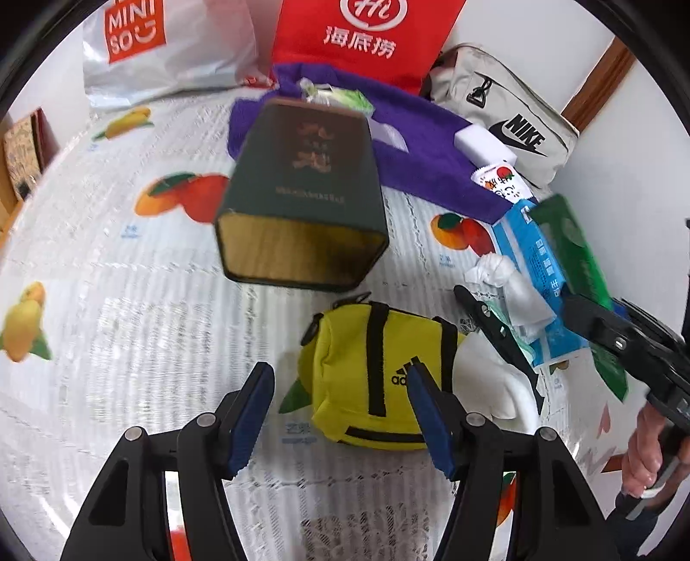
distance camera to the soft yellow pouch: 12.5 cm
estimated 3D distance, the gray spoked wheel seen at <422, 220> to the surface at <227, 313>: no gray spoked wheel in this image
